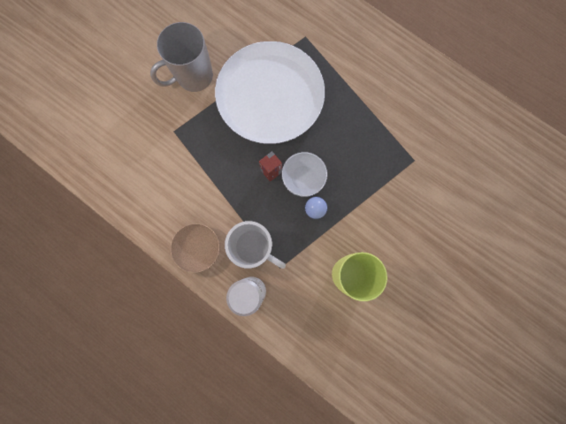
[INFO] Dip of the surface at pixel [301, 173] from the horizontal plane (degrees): 0
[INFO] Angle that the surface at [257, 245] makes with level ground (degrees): 0
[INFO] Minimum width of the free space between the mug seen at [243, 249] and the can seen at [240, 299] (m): 0.017
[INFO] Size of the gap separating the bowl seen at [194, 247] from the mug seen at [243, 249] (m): 0.020
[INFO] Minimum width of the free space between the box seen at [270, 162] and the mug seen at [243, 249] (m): 0.093
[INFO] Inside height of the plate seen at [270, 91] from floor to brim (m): 0.021
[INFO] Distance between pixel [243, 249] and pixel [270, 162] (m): 0.171
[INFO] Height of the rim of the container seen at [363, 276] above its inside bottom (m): 0.112
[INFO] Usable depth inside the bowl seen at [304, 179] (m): 0.028
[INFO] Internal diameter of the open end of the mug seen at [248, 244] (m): 0.068
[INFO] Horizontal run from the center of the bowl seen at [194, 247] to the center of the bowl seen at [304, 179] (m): 0.242
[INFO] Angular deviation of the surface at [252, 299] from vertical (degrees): 90
